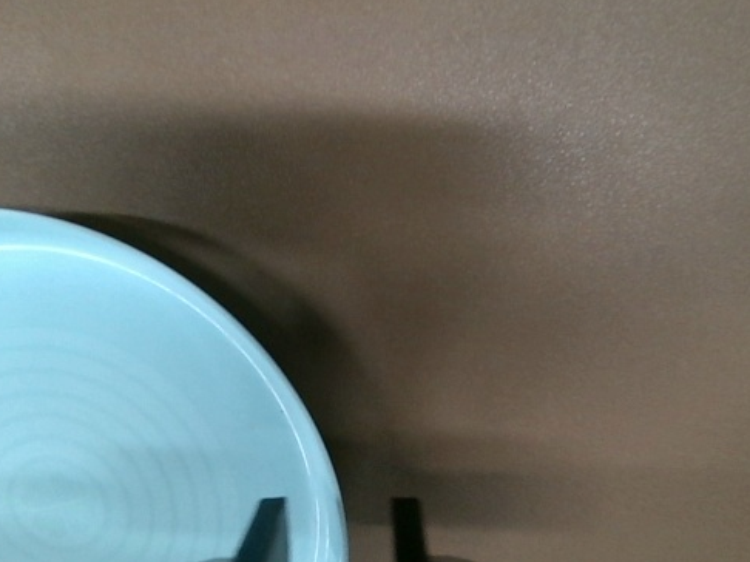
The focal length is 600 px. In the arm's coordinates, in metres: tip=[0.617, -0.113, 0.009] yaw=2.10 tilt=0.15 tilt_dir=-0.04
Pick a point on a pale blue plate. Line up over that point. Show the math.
Pale blue plate: at (87, 426)
Where the gripper would land: (338, 531)
Offset right in the image ≈ -0.071 m
Offset up in the image ≈ 0.028 m
Image right, in the arm's axes = (cos(yaw), sin(yaw)) = (cos(2.10), sin(2.10)) = (-0.505, 0.863)
Image up, in the arm's axes = (-sin(yaw), cos(yaw)) = (-0.863, -0.505)
Move = offset right × image right + offset up × image up = -0.071 × (-0.505, 0.863) + 0.028 × (-0.863, -0.505) = (0.012, -0.075) m
Target = tip + move = (0.617, -0.113) + (0.012, -0.075) = (0.629, -0.188) m
Distance to move = √(0.012² + (-0.075)²) = 0.076 m
Lined up to begin with (within 0.02 m)? 0.076 ≥ 0.02, so no
